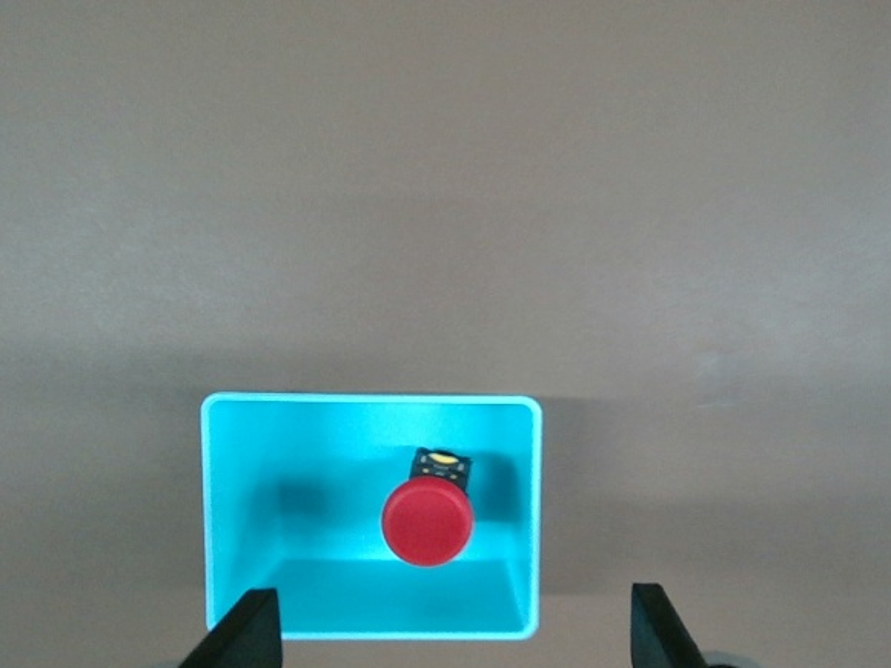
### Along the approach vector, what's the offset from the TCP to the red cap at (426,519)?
7.9 centimeters

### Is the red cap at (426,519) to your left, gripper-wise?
yes

